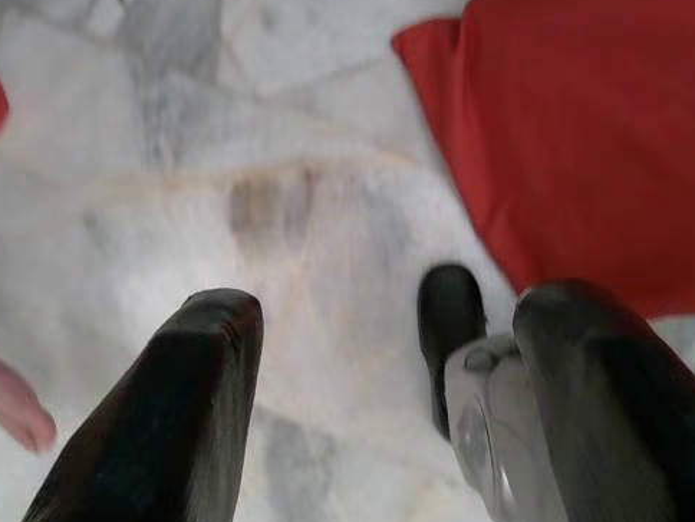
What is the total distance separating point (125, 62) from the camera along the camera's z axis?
659 millimetres

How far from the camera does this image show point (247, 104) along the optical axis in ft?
2.128

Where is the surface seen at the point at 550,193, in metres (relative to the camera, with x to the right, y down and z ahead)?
(0.180, -0.060, 0.515)

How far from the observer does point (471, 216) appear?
2.021 feet

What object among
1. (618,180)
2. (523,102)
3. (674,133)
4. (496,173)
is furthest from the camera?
(496,173)

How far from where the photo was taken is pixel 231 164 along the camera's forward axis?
0.652 m

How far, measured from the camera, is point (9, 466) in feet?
2.257

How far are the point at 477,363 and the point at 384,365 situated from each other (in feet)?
0.892

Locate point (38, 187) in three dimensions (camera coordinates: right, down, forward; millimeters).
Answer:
(-357, -85, 673)

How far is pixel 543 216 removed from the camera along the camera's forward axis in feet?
1.759

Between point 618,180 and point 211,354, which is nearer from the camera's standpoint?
point 211,354

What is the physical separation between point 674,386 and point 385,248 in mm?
577

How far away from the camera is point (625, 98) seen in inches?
16.39

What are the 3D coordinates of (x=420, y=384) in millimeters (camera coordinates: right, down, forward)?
(80, 137, 646)

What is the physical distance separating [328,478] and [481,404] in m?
0.368

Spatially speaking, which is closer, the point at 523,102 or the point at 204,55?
the point at 523,102

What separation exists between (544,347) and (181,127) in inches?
24.71

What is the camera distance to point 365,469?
0.654 meters

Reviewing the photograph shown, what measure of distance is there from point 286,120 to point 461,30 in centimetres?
20.7

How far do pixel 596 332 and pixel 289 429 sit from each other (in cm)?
61.7

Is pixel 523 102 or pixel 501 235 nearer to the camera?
pixel 523 102

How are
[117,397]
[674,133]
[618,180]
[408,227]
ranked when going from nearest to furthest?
[117,397] < [674,133] < [618,180] < [408,227]

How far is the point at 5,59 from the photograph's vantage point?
670mm
